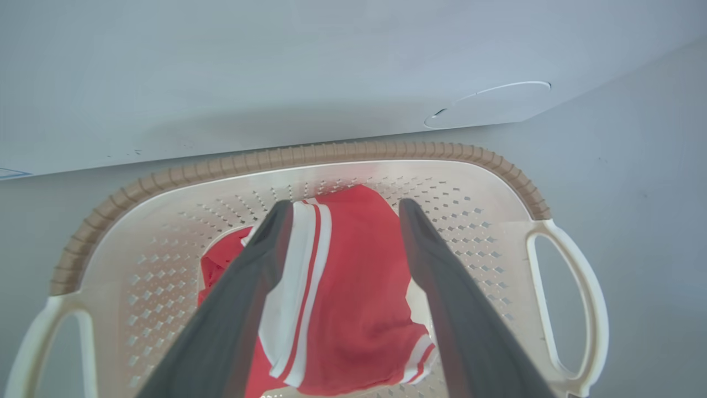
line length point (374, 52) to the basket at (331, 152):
67 millimeters
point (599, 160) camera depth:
398 millimeters
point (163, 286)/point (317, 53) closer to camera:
Point (317, 53)
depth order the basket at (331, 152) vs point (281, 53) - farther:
The basket at (331, 152)
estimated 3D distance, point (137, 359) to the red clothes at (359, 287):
144 millimeters
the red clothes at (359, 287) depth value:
190 millimeters
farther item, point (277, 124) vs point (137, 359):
Point (277, 124)
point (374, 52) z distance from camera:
149 millimeters
